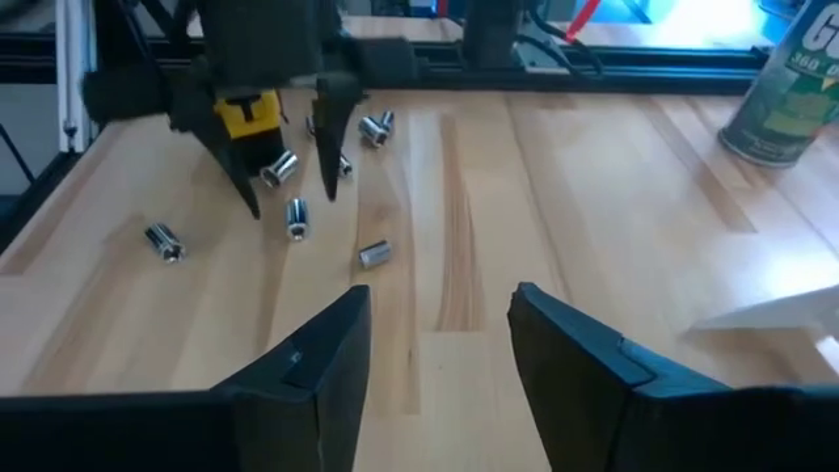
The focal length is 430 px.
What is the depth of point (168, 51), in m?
0.433
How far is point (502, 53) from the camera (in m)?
0.428
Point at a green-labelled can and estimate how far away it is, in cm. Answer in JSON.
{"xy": [791, 104], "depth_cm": 34.1}
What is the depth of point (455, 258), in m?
0.293
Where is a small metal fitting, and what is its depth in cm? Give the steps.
Location: (161, 236)
Endpoints: (151, 226), (180, 260)
Span in the image = sqrt((180 - 151)^2 + (260 - 226)^2) = 45 px
True span ≈ 2.9 cm
Depth = focal length * true span / span in the image = 430 * 2.9 / 45 = 27.7 cm
